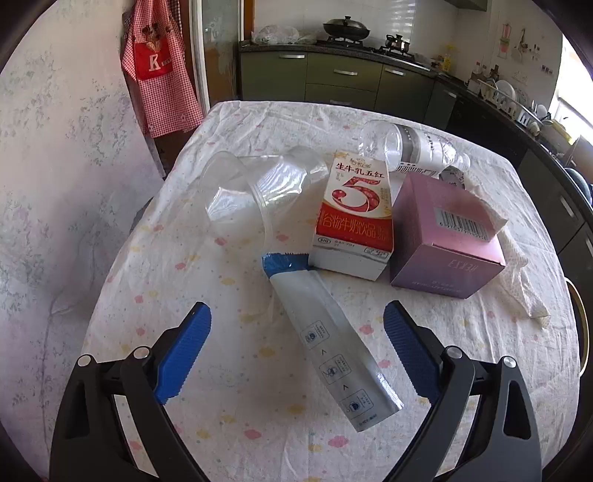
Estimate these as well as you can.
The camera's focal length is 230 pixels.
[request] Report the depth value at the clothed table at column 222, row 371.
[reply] Around 119 millimetres.
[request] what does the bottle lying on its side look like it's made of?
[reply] it looks like clear plastic.
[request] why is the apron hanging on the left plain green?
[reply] it's not, it's red and white checked
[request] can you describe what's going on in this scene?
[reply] a gripper with blue pads is reaching over a table in a kitchen, with a silvery packet between its fingers. the table has a white patterned cloth and holds a couple of small boxes, a clear bottle on its side and some clear plastic. behind it there are green cabinets, a stove with pots and a checked apron hanging on the left.
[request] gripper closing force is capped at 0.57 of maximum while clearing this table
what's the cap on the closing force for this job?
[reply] 0.57 of maximum
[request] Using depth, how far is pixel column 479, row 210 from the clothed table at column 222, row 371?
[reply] My estimate is 218 millimetres.
